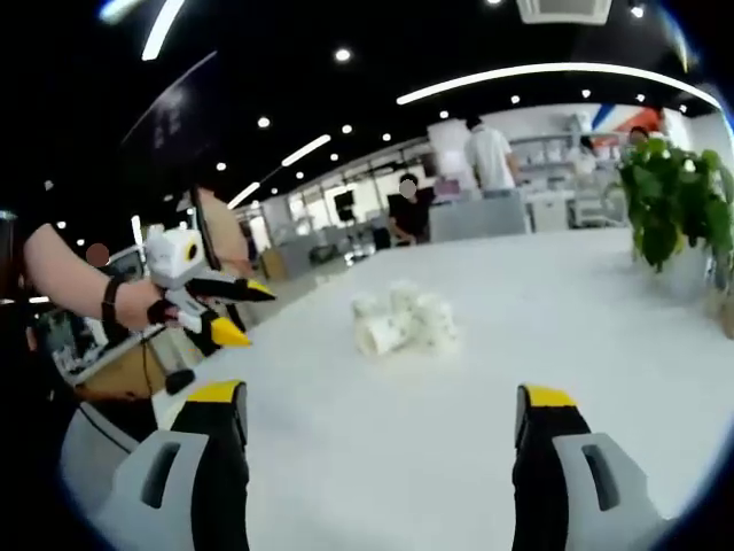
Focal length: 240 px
The distance between the lens and the spot at (403,400) is 28 cm.
As the crow flies, the spot at (279,326) to the spot at (359,370) is 36 cm.
Measured in 3D, the distance from the spot at (403,400) to the spot at (552,313) is 29 cm.
